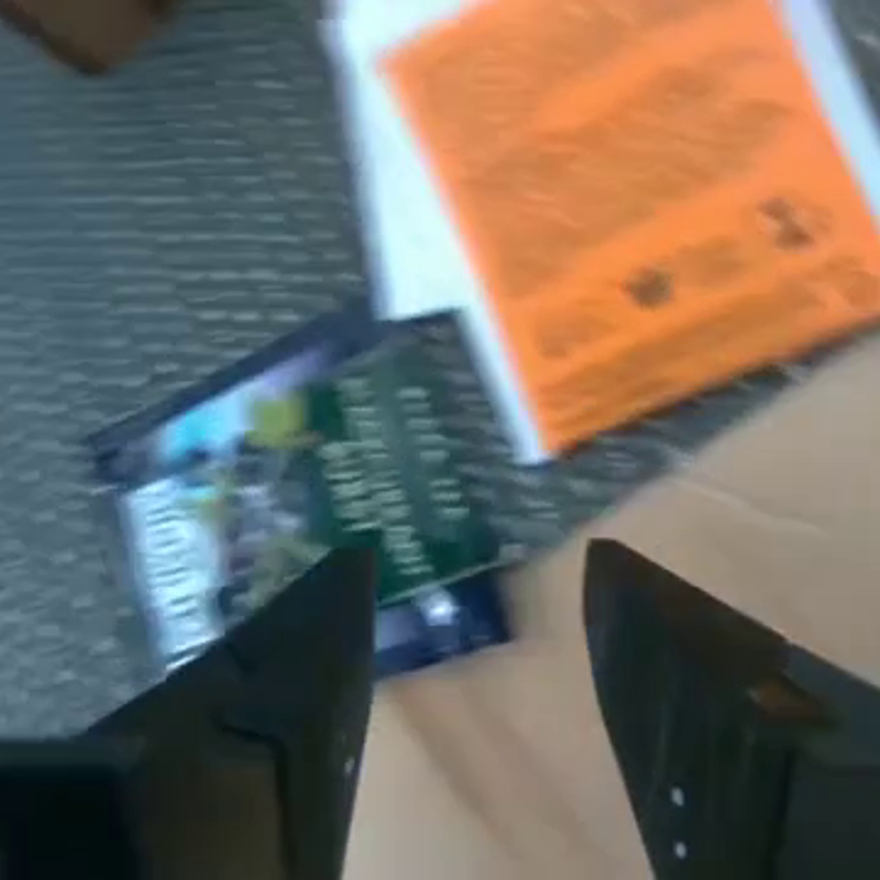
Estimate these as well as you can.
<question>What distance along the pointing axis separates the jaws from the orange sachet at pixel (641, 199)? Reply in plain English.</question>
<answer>The remaining forward travel before the fingers are even with the orange sachet at pixel (641, 199) is 2.2cm.</answer>
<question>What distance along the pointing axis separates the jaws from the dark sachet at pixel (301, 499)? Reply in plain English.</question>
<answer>The remaining forward travel before the fingers are even with the dark sachet at pixel (301, 499) is 3.1cm.</answer>
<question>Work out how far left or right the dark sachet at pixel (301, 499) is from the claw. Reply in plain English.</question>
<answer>Laterally, the dark sachet at pixel (301, 499) lies away from the gripper tips by 3.1cm left.</answer>
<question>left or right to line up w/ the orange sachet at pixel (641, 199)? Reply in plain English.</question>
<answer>To line up with the orange sachet at pixel (641, 199), the gripper must shift right.</answer>
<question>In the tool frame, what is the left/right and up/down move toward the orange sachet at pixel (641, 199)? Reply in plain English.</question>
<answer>To line the gripper up with the orange sachet at pixel (641, 199) in its own frame, it should move 2.2cm right and 4.8cm up.</answer>
